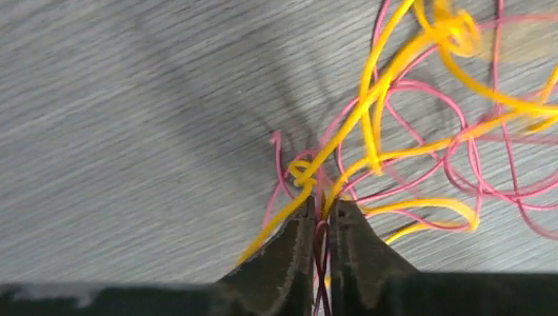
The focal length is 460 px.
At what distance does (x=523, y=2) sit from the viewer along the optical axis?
118 mm

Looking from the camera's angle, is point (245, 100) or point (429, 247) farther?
point (429, 247)

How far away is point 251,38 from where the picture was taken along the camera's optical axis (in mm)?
117

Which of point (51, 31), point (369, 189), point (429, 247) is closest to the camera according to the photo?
point (51, 31)

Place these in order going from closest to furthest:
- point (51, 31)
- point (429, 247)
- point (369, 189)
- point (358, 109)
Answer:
point (51, 31)
point (358, 109)
point (369, 189)
point (429, 247)

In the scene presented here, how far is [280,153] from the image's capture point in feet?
0.471

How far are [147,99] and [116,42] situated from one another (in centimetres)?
1.7

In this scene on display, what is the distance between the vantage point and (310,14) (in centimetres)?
11.4

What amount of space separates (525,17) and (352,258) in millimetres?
88

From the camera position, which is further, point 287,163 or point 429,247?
point 429,247

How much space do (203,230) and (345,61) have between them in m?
0.078

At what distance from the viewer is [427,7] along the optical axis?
0.116 m

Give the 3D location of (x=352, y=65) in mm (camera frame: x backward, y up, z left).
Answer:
(-126, 26, -21)

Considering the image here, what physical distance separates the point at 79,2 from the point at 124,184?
57mm

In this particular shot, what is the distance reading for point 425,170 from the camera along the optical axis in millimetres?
158

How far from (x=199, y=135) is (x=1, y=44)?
51 millimetres

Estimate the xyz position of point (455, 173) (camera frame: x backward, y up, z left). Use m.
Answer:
(-0.161, -0.006, -0.065)

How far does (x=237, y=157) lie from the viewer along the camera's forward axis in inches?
5.62

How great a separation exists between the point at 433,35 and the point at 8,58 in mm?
107

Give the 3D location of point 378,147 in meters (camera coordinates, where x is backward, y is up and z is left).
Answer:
(-0.147, 0.003, -0.033)

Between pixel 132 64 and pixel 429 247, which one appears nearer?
pixel 132 64

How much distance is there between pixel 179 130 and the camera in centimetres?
13.3

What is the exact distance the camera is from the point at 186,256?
170 mm
